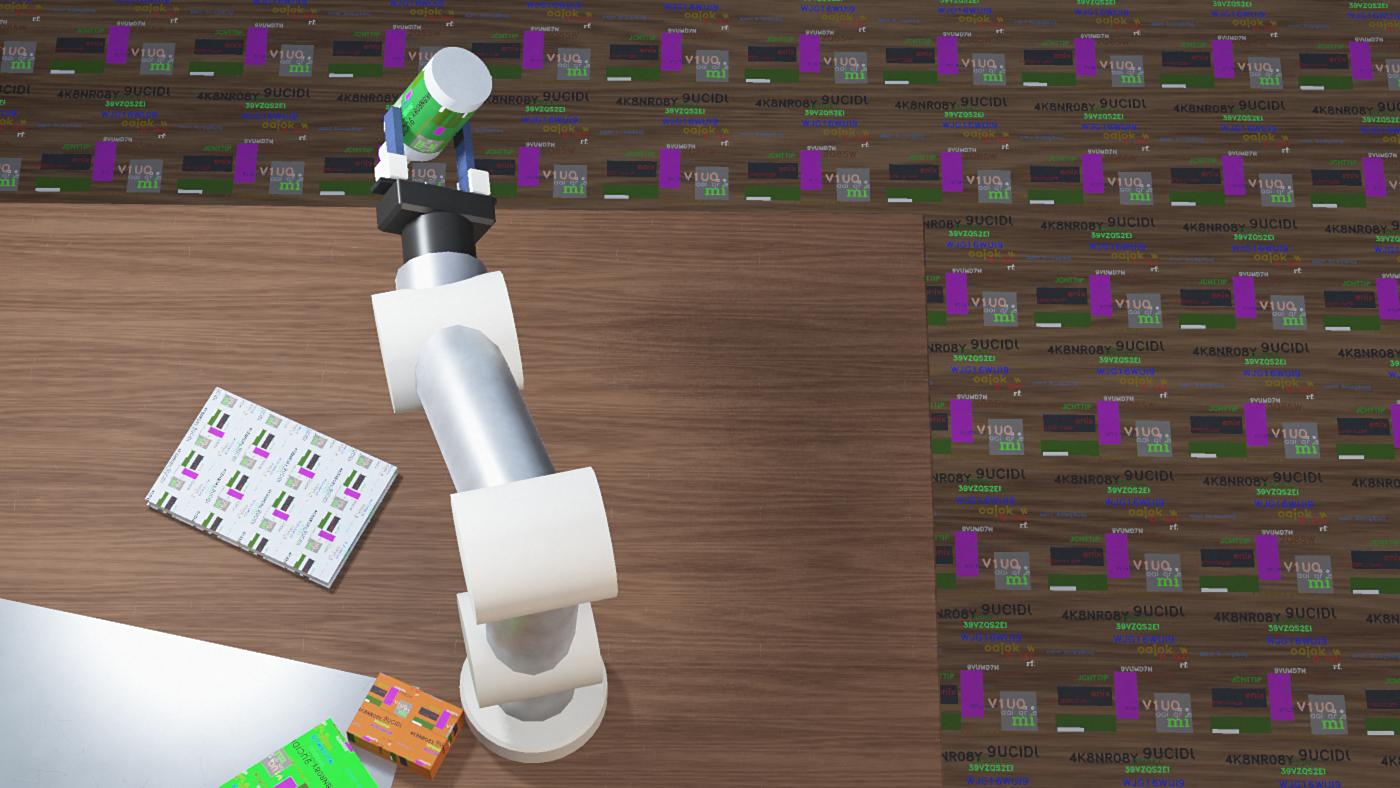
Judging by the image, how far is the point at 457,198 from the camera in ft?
9.326

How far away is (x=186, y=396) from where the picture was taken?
125.24 inches

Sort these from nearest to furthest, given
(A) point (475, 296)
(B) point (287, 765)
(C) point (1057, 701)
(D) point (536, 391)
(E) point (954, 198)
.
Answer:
1. (A) point (475, 296)
2. (B) point (287, 765)
3. (D) point (536, 391)
4. (C) point (1057, 701)
5. (E) point (954, 198)

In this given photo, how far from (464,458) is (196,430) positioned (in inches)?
24.57

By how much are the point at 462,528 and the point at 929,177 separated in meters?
2.045

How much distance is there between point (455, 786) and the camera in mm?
2982

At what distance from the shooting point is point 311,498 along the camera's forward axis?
10.209ft

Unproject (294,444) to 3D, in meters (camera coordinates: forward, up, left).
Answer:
(3.141, -0.051, 0.411)

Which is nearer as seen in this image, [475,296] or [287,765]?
[475,296]

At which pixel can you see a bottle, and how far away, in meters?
(441, 102), 2.836 meters

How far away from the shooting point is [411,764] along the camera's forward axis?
9.746 ft

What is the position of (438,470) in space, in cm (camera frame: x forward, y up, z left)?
(314.4, -7.8, 26.5)

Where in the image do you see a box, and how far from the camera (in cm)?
[405, 726], 298.1 cm

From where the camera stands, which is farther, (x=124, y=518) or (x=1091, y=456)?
(x=1091, y=456)

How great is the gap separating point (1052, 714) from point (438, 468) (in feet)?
3.932

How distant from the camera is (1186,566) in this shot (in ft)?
13.587

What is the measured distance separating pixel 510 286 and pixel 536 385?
12.2 cm

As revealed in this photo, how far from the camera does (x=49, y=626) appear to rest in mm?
3056

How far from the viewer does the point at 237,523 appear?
10.162 feet
